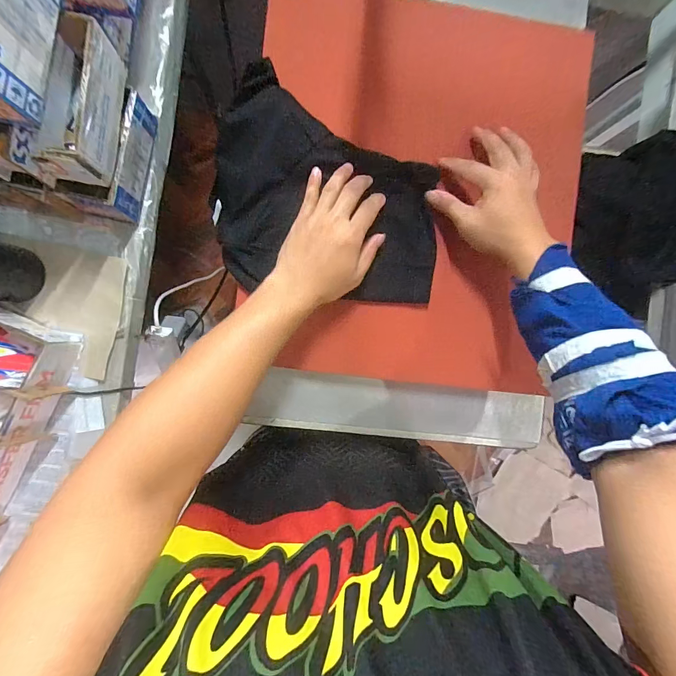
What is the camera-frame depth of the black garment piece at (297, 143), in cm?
41.1
